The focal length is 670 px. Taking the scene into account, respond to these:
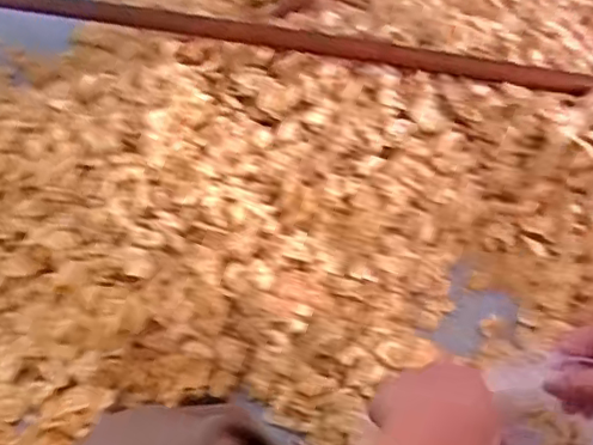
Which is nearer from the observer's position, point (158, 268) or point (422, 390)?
point (422, 390)

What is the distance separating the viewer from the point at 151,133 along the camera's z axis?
1031 mm

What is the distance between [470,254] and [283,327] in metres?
0.331

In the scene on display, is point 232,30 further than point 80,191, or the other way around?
point 232,30

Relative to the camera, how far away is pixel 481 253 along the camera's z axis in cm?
104.2

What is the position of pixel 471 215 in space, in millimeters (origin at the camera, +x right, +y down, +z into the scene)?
(255, -5, 1063)

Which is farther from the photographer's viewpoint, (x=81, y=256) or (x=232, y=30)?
(x=232, y=30)

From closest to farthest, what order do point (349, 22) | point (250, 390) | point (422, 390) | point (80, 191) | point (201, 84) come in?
point (422, 390)
point (250, 390)
point (80, 191)
point (201, 84)
point (349, 22)

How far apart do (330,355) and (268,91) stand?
45.7cm

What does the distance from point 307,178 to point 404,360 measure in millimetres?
341

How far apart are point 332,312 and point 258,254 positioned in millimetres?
129

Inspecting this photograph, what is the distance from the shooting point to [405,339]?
0.885 meters

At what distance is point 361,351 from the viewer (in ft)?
2.831

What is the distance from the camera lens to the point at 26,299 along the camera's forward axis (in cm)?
86.1

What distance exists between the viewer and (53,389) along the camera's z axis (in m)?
0.798

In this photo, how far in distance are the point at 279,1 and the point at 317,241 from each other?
55.5 cm

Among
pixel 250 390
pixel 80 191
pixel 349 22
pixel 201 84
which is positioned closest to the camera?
pixel 250 390

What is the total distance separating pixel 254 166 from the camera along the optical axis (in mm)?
1071

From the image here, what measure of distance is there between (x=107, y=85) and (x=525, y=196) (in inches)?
26.20

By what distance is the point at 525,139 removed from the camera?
110.1cm

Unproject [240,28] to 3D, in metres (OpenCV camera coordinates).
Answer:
(-0.097, -0.312, 1.134)

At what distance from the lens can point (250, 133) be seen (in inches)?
42.84

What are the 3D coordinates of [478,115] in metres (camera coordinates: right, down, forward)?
(0.273, -0.159, 1.119)
